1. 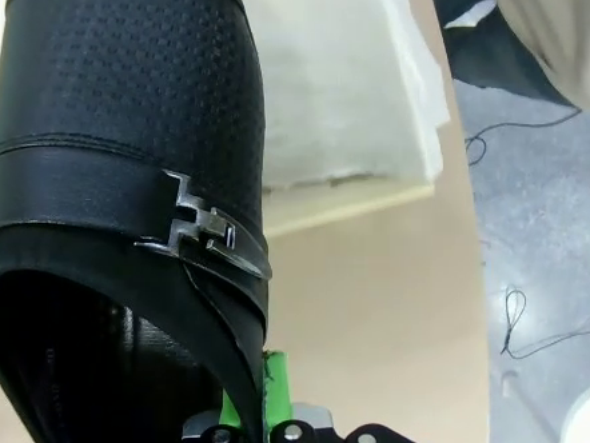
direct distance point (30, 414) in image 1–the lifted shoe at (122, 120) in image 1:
8 cm
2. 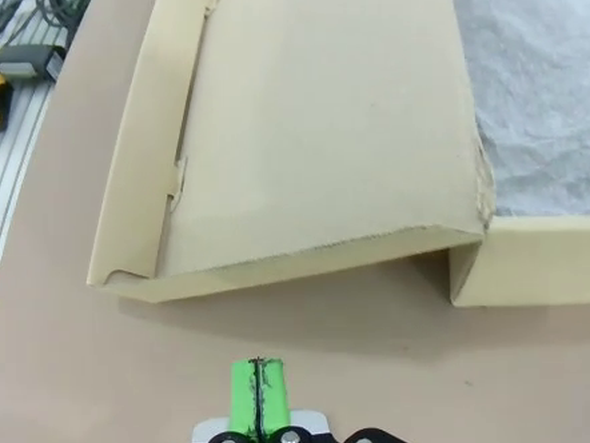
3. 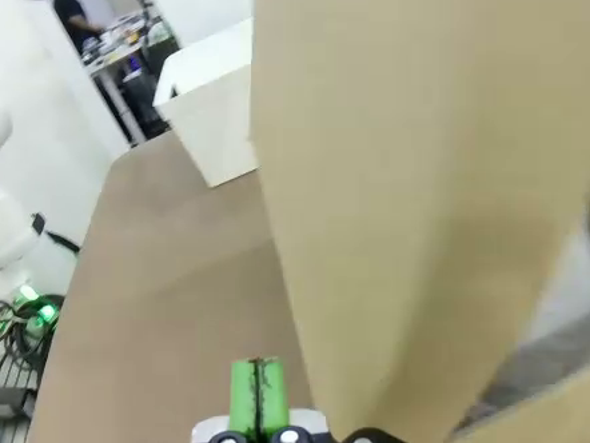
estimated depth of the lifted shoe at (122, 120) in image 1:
10 cm
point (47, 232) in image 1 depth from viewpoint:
9 cm
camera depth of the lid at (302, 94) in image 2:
24 cm
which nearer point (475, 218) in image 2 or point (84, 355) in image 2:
point (475, 218) in image 2
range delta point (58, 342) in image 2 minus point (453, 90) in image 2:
13 cm
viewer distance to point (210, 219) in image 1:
11 cm
